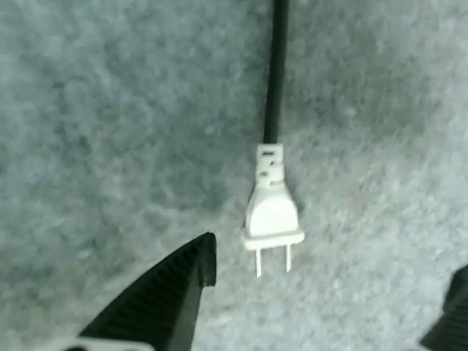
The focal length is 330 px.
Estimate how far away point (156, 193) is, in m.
0.127
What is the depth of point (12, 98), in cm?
10.8
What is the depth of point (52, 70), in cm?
10.9
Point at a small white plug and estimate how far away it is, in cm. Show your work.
Position in the image: (272, 221)
Edge pixels: (246, 214), (294, 202)
Apparent span = √((294 - 246)² + (214 - 202)²) = 49 px
Real span ≈ 2.1 cm
Depth = focal length × real span / apparent span = 330 × 2.1 / 49 = 14.1 cm
